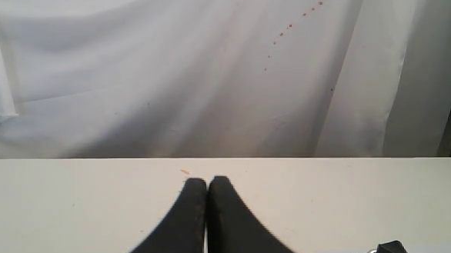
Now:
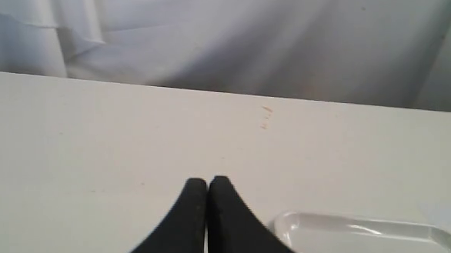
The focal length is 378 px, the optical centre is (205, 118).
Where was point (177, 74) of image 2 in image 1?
[96, 141]
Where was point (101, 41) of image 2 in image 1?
[15, 113]
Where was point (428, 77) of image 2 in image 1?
[323, 127]
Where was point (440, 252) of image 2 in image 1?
out of view
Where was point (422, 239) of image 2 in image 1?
out of view
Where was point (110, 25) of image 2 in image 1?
[23, 98]
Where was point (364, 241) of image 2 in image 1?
out of view
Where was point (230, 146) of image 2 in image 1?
[149, 217]
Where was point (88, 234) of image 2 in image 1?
out of view
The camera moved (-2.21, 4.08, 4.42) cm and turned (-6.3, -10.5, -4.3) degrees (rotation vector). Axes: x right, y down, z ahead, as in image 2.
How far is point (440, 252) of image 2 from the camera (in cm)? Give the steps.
Match in image 1: out of view, so can't triangulate
Depth: about 38.7 cm
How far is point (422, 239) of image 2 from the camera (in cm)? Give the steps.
Match in image 1: out of view, so can't triangulate
Depth: about 40.1 cm
